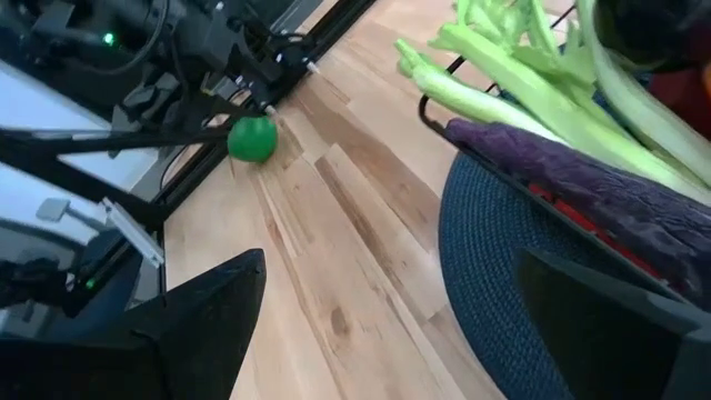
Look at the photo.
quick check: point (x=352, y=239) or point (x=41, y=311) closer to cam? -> Point (x=352, y=239)
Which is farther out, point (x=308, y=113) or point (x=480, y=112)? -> Point (x=308, y=113)
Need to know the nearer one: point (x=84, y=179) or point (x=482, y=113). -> Point (x=482, y=113)
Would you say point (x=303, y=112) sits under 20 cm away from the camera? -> No
